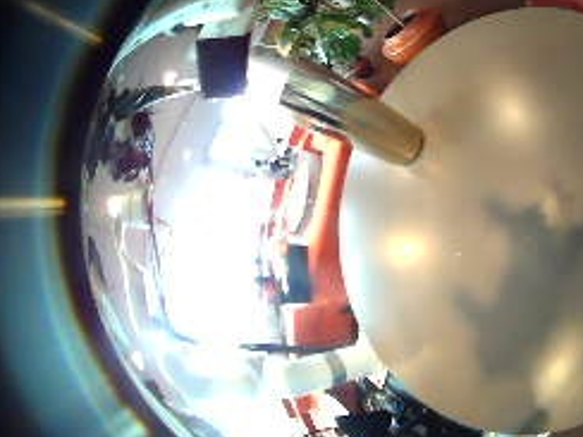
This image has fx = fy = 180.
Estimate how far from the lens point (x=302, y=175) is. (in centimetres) 244.0
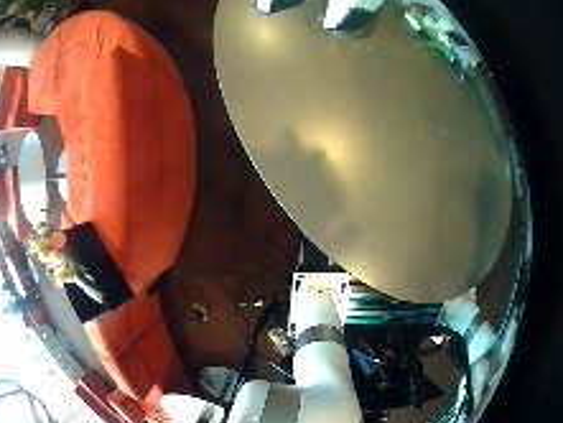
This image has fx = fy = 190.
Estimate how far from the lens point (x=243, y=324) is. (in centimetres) 122.6
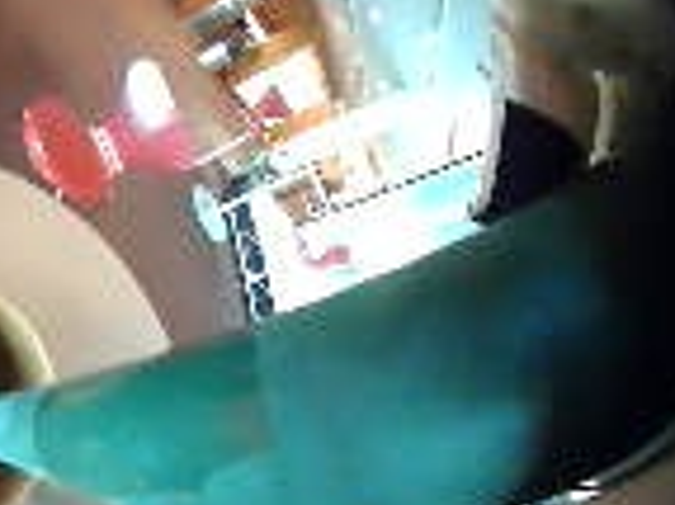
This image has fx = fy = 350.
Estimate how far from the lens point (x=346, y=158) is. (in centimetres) 604.7
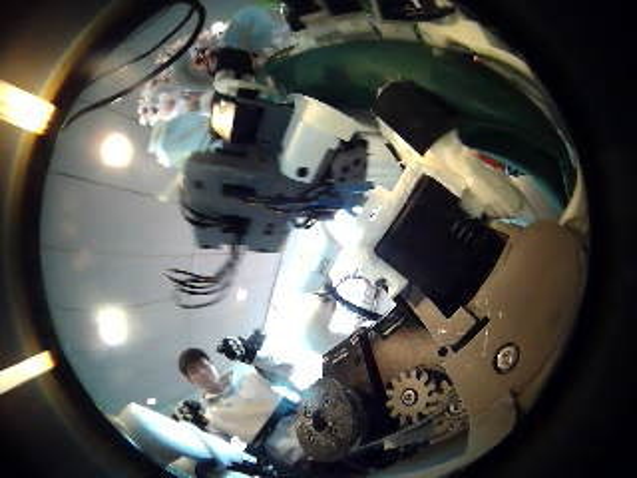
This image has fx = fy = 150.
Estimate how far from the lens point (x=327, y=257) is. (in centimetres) 35.7
